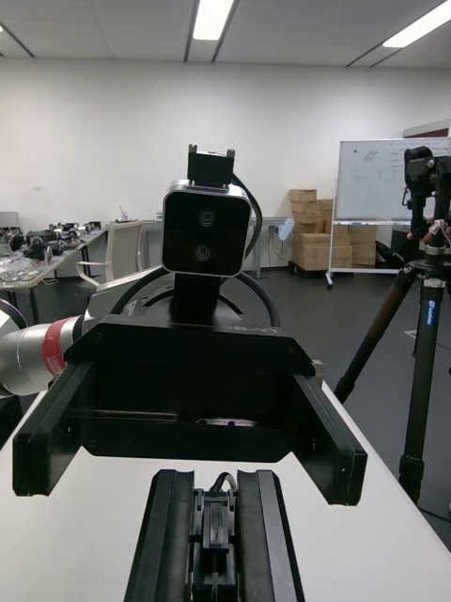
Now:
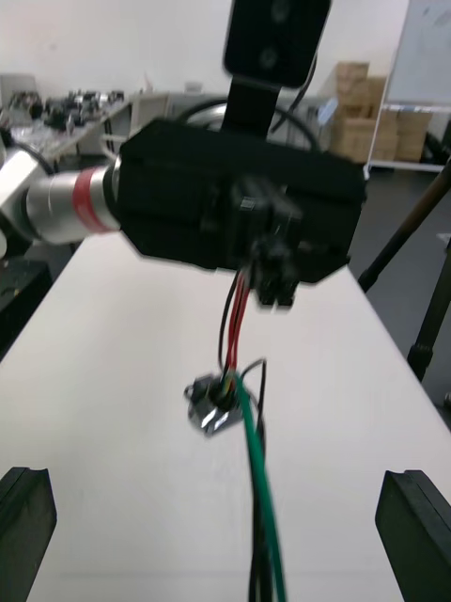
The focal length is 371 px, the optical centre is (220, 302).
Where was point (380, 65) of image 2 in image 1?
[325, 190]
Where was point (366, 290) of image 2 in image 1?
[344, 400]
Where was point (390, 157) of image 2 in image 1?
[348, 264]
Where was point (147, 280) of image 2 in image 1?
hidden
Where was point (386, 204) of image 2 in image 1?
[352, 306]
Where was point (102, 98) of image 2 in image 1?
[80, 228]
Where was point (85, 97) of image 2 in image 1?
[65, 228]
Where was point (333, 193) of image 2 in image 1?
[284, 371]
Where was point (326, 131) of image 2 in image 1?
[287, 244]
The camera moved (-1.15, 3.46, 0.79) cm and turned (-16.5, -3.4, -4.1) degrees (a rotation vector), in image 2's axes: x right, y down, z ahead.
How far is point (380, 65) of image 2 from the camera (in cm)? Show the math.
Same point in image 1: (325, 190)
Lens distortion: small
Corrected for the turn = (325, 190) rotated by (16.5, 3.4, 4.1) degrees = (380, 65)
Shift in x = 380 - 380 = 0 px, too small to triangulate
Estimated depth ≈ 458.6 cm
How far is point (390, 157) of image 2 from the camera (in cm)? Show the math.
Same point in image 1: (348, 264)
Lens distortion: small
Corrected for the turn = (348, 264) rotated by (16.5, 3.4, 4.1) degrees = (390, 159)
Shift in y = 159 - 157 = 2 px, too small to triangulate
Estimated depth ≈ 459.8 cm
